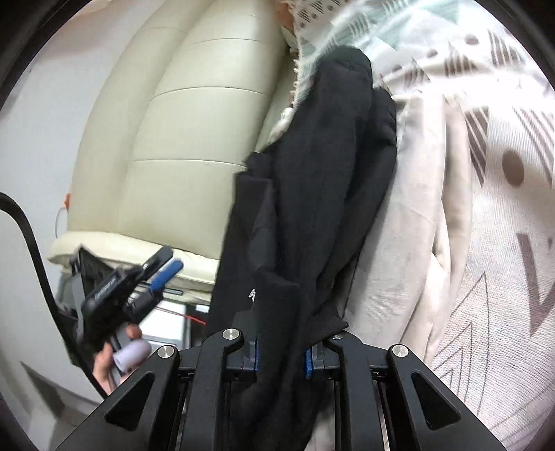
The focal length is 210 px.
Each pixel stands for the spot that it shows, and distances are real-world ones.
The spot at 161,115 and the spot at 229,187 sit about 31.0 cm from each other.
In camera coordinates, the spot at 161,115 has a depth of 47.2 cm.
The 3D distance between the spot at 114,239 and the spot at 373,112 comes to 63.1 cm.
